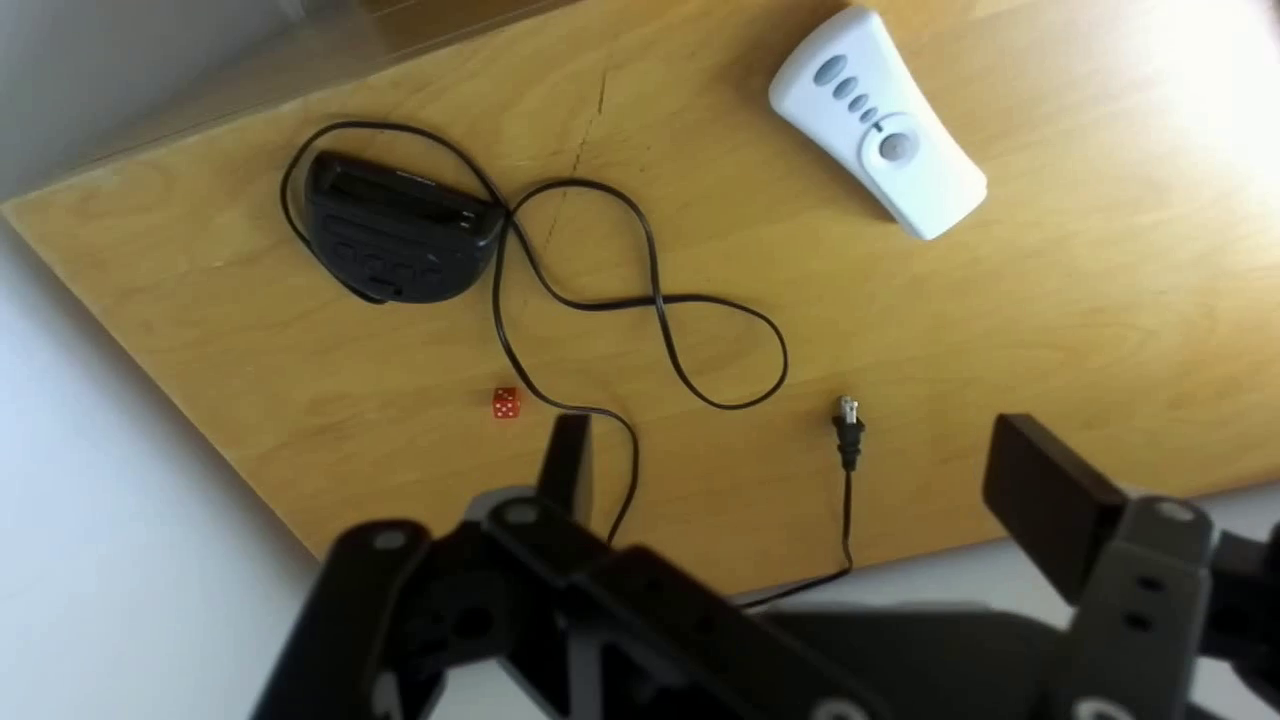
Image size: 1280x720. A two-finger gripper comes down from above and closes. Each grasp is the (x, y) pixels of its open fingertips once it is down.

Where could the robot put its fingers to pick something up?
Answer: [[817, 428], [870, 430]]

